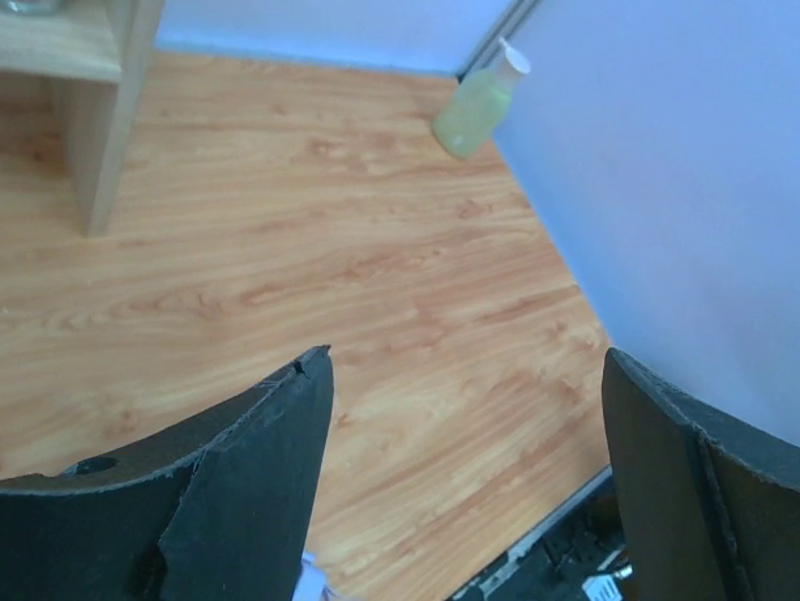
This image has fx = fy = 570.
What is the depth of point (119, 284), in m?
0.52
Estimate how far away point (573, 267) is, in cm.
103.5
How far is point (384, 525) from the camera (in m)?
0.56
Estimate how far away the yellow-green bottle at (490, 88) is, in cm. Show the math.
Physical span: about 18.7 cm
Edges: (446, 148), (519, 51)
Span in pixels = sqrt((519 - 446)^2 + (148 - 51)^2) = 121 px
Depth = focal length * physical span / span in pixels = 570 * 18.7 / 121 = 88.1 cm
